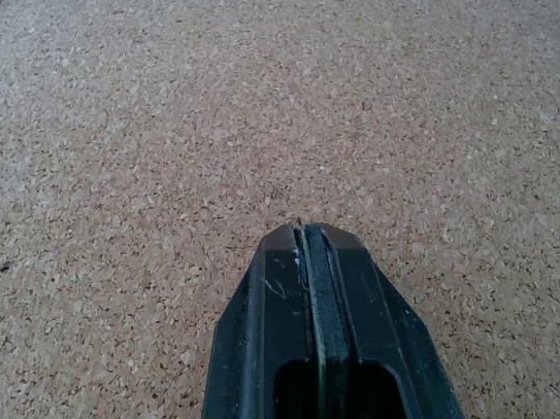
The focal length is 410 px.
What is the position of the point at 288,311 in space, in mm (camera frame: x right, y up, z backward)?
(1, -16, -65)

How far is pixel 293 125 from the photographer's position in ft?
0.443

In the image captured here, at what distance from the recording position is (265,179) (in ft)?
0.404

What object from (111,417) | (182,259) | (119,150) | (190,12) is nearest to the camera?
(111,417)

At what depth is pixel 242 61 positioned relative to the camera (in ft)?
0.501

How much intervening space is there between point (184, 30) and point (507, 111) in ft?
0.410

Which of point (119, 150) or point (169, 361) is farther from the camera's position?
point (119, 150)

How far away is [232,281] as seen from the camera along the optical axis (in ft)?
0.345

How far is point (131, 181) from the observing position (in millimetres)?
123

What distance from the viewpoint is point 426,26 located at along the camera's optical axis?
0.163m

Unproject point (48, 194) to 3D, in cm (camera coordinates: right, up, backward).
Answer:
(-7.0, 0.5, -12.0)

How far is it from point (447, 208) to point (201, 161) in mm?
74

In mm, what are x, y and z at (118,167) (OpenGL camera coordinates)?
(-51, 13, -126)

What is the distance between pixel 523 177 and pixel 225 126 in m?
0.094

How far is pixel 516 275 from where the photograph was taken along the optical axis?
107 millimetres

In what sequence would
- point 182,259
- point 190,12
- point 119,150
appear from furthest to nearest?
1. point 190,12
2. point 119,150
3. point 182,259

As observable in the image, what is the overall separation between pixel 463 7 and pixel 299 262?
152 mm

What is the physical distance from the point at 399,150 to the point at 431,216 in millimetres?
25

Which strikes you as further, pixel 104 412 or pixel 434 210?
pixel 434 210

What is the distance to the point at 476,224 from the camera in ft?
0.377

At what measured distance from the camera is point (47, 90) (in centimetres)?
14.5

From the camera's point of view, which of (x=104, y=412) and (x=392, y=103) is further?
(x=392, y=103)

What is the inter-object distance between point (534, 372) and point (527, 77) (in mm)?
105
